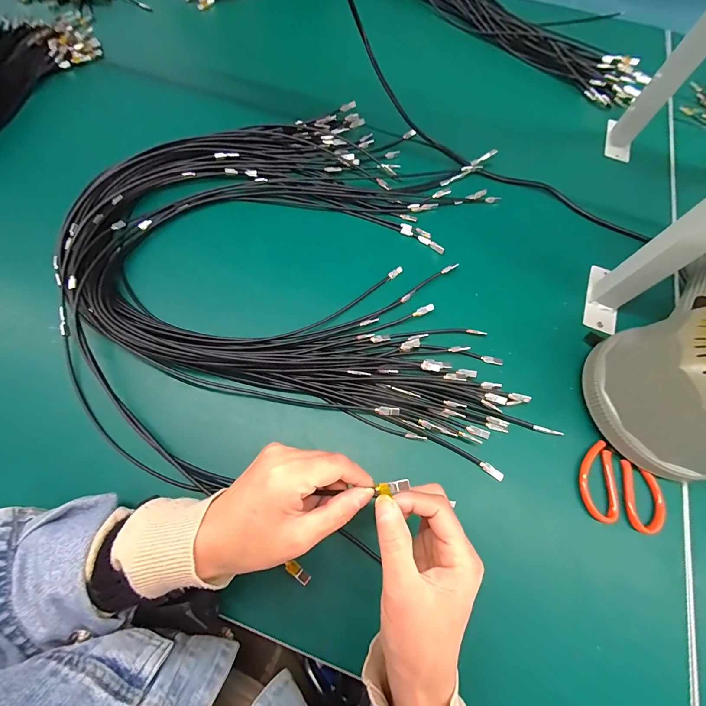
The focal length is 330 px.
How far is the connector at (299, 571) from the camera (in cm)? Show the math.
Edge pixels: (287, 562), (308, 583)
Real span ≈ 2.4 cm
Span in the image = √((308 − 287)² + (583 − 562)²) = 30 px
Distance from the camera = focal length × real span / span in the image = 330 × 2.4 / 30 = 26.4 cm
